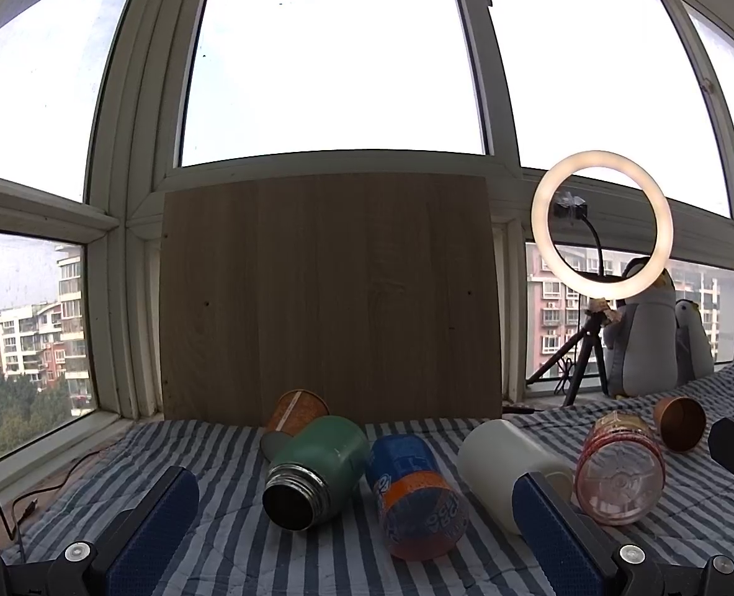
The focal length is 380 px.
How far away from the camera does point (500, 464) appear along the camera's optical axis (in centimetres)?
26.8

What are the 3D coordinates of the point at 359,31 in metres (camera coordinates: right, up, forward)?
(-0.010, 0.556, 0.648)

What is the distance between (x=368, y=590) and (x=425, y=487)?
0.081 meters

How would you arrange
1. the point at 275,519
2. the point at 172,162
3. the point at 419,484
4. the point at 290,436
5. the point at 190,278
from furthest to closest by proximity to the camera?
the point at 172,162 > the point at 190,278 > the point at 290,436 > the point at 275,519 > the point at 419,484

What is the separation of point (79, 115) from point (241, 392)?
2.025 ft

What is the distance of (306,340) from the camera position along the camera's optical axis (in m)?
0.562

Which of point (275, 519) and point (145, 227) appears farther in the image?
point (145, 227)

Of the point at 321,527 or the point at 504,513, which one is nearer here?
the point at 504,513

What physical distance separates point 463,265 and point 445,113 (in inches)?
12.34

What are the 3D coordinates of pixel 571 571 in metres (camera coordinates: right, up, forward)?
(0.048, -0.059, 0.060)

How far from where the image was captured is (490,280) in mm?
579

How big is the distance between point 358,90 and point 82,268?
60.5cm

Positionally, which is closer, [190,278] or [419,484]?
[419,484]

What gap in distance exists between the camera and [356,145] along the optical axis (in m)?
0.651

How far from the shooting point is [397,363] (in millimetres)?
562

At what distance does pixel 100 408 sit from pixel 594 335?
91.8 centimetres

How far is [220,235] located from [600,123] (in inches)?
32.41

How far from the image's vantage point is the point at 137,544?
0.195 ft

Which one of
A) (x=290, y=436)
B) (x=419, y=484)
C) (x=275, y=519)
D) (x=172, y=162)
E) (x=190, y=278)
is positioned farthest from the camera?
(x=172, y=162)

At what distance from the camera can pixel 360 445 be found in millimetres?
332

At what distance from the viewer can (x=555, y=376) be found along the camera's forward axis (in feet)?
2.079

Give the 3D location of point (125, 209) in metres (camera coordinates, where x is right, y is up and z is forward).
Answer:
(-0.447, 0.183, 0.602)

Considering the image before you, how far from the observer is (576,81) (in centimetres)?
68.0
